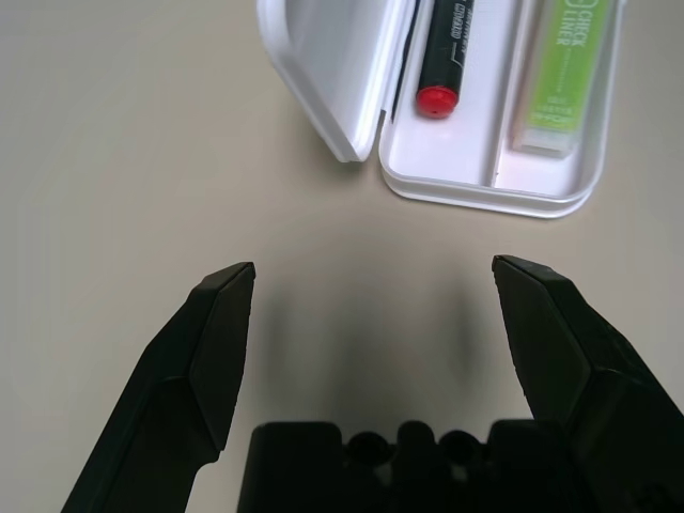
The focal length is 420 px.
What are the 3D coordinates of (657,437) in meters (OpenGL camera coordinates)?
(0.050, -0.029, -0.066)

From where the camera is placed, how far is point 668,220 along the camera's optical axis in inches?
6.26

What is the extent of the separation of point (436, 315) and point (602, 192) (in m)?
0.082

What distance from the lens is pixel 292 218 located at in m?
0.192

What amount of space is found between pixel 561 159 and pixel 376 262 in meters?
0.087

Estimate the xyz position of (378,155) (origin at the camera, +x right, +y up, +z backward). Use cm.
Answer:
(1.6, 4.3, -18.4)

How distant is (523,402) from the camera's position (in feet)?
0.506

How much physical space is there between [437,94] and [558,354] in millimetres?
128

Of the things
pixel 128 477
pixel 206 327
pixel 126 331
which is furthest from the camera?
pixel 126 331

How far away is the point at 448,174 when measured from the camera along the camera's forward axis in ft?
0.594

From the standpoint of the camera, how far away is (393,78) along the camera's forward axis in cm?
18.6

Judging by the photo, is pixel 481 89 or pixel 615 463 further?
pixel 481 89

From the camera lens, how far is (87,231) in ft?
0.700

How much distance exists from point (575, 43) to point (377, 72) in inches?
3.11

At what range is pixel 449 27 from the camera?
0.184m

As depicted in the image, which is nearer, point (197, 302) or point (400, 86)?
point (197, 302)

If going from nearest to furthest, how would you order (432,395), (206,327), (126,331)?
(206,327), (432,395), (126,331)

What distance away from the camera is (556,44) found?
0.168 metres

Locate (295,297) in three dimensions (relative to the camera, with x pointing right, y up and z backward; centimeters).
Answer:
(-2.0, -1.8, -18.3)

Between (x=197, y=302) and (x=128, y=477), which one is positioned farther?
(x=197, y=302)

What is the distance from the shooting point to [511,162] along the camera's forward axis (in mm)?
177

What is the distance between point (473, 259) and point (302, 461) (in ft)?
0.424

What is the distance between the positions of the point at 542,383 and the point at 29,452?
219 mm
